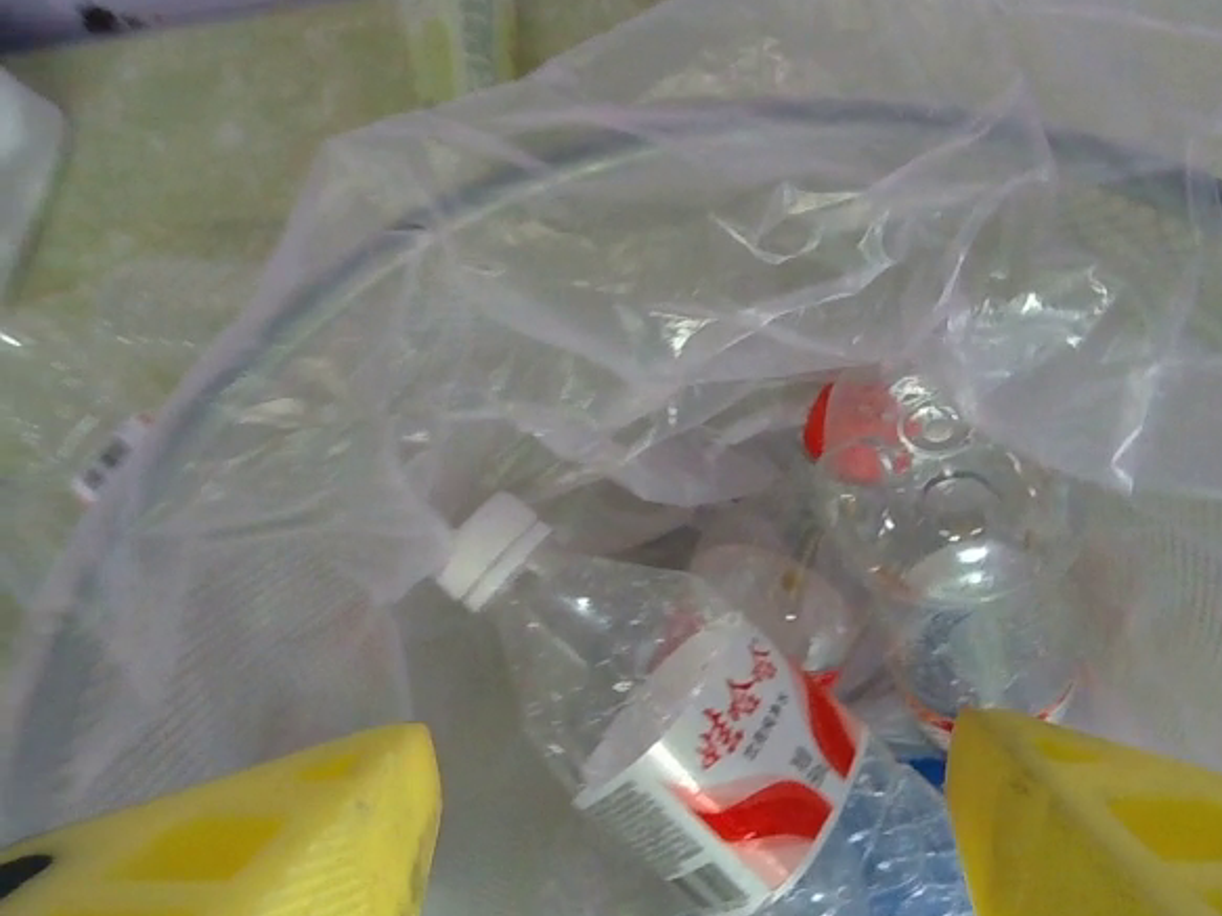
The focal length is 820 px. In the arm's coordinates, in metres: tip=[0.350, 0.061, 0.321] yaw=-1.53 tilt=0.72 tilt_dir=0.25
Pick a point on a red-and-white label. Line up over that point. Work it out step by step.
Red-and-white label: at (703, 740)
Where the gripper would land: (777, 700)
Gap right in the image ~ -0.018 m
Gap up in the image ~ -0.008 m
Image right, in the arm's axes = (cos(yaw), sin(yaw)) = (cos(-1.53), sin(-1.53)) = (0.041, -0.999)
Image up, in the arm's axes = (-sin(yaw), cos(yaw)) = (0.999, 0.041)
Move = gap right * image right + gap up * image up = -0.018 * (0.041, -0.999) + (-0.008) * (0.999, 0.041) = (-0.009, 0.018) m
Target = tip + move = (0.350, 0.061) + (-0.009, 0.018) = (0.341, 0.079) m
Length of the move = sqrt((-0.009)**2 + 0.018**2) = 0.02012 m
Lined up to begin with (within 0.02 m)? 0.02012 >= 0.02, so no
